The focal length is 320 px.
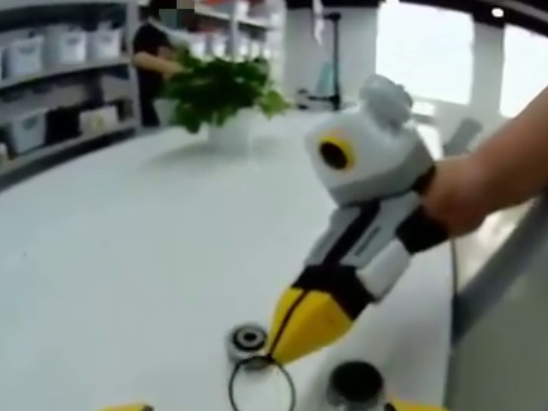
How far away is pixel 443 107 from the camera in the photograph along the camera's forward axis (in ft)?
14.26

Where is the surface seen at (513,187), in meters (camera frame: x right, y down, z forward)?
(0.193, -0.024, 0.203)

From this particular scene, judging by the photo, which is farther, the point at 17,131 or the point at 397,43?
the point at 397,43

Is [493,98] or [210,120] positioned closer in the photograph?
[210,120]

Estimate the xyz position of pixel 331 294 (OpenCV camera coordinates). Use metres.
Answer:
(0.032, 0.048, 0.167)

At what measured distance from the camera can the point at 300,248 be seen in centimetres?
41.3

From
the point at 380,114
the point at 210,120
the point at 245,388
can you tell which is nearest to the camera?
the point at 380,114

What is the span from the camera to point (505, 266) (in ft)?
0.86

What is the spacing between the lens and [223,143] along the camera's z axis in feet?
2.95

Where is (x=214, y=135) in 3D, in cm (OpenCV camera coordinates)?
(-17.0, -20.7, 89.8)

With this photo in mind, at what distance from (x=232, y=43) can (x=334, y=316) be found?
12.022 feet

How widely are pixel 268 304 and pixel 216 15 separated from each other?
3.44 m

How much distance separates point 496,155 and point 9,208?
0.94m

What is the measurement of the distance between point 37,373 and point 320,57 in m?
5.19

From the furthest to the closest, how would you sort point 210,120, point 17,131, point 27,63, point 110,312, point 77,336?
1. point 17,131
2. point 27,63
3. point 210,120
4. point 110,312
5. point 77,336

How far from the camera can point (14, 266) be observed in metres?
0.37

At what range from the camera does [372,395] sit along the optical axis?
0.618 feet

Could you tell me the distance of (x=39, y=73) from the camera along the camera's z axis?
150.8 centimetres

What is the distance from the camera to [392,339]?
0.26 metres

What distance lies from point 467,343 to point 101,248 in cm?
50.1

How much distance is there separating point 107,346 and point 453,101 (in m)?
5.32

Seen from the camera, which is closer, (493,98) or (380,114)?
(380,114)

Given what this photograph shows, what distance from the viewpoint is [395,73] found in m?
4.53
